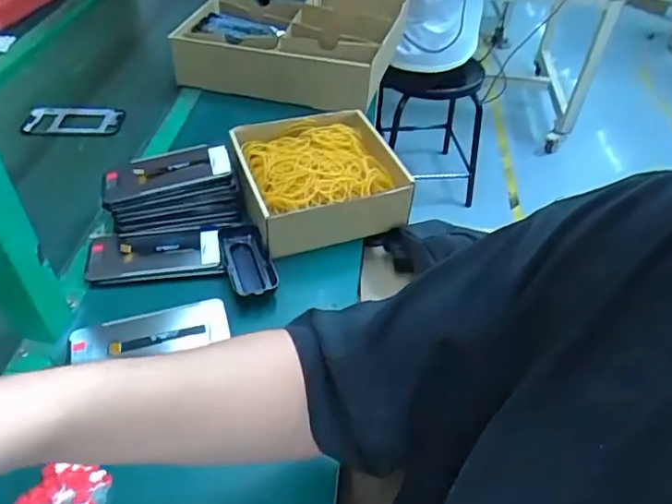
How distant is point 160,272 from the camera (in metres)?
0.621

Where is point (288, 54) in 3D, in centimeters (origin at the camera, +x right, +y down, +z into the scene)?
(-7.9, -32.6, 88.6)

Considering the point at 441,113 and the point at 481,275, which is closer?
the point at 481,275

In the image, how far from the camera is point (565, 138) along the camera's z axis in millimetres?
2410

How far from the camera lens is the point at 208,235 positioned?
0.663m

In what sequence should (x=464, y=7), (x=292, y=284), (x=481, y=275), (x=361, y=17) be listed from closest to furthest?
(x=481, y=275) → (x=292, y=284) → (x=361, y=17) → (x=464, y=7)

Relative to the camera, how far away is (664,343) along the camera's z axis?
0.743ft

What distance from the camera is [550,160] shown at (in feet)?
8.130

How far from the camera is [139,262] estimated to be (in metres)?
0.628

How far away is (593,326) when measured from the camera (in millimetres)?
246

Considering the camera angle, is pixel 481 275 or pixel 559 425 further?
pixel 481 275

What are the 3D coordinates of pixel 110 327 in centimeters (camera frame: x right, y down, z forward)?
(-23.1, 7.7, 54.0)

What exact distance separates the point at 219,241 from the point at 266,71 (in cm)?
38.2

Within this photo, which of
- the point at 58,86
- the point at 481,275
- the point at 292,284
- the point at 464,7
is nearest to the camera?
the point at 481,275

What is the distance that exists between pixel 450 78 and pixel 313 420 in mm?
1508

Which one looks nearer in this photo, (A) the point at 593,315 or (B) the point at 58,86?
(A) the point at 593,315

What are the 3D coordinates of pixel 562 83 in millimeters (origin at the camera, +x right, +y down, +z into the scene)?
(995, -743, 2455)

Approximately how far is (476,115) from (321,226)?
5.455ft

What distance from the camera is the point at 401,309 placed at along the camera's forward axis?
0.350m

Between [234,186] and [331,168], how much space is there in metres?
0.125

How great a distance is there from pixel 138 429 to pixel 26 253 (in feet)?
0.909

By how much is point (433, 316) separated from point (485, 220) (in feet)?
6.346

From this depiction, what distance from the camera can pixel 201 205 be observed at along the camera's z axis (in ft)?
2.195
